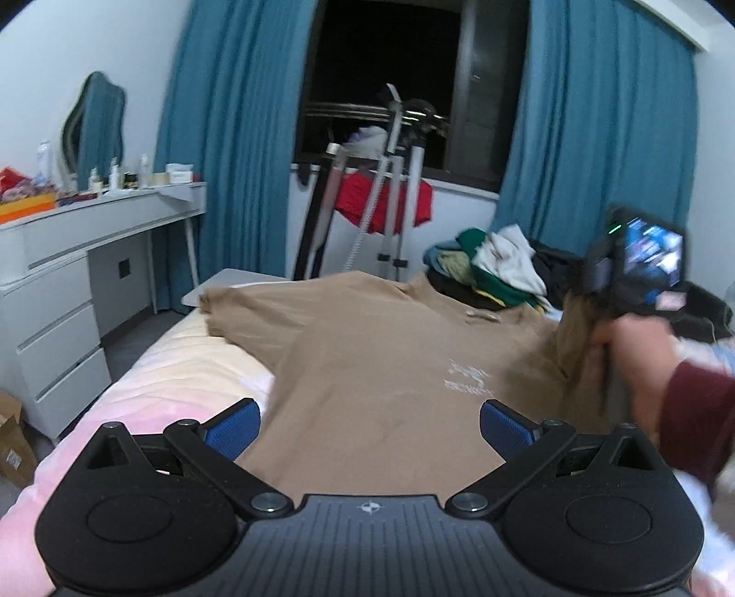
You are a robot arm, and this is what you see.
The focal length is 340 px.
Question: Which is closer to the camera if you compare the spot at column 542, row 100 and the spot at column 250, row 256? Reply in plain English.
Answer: The spot at column 542, row 100 is the nearer one.

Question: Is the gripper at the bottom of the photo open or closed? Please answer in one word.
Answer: Open

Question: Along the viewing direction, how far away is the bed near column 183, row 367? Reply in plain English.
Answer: Depth: 0.3 meters.

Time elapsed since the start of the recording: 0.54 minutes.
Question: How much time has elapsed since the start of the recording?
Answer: 0.54 minutes

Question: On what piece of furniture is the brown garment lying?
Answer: The brown garment is lying on the bed.

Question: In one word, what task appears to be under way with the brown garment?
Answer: Folding

